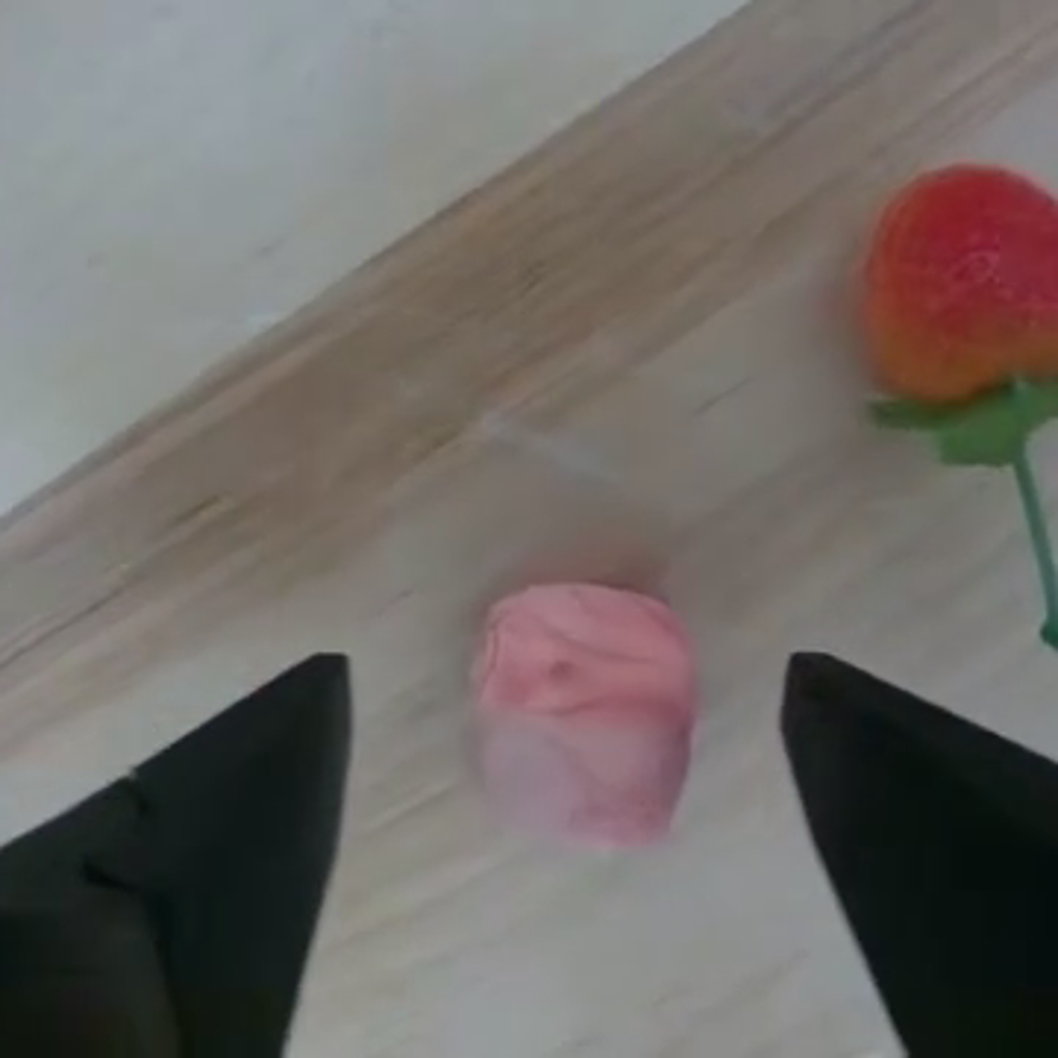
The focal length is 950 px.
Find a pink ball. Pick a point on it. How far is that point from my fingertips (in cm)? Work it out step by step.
Where the fingertips would meet: at (577, 703), depth ≈ 11.0 cm
Pink ball: at (583, 677), depth ≈ 10.3 cm
Ahead = object depth − fingertip depth = 10.3 − 11.0 = -0.7 cm
Right of the fingertips ≈ 0.0 cm
Down from the fingertips ≈ -0.4 cm
Straight-line distance = √(ahead² + right² + down²) = √((-0.7)² + 0.0² + (-0.4)²) = 0.8 cm
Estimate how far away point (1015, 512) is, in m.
0.115
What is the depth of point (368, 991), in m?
0.142
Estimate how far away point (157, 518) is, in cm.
11.4
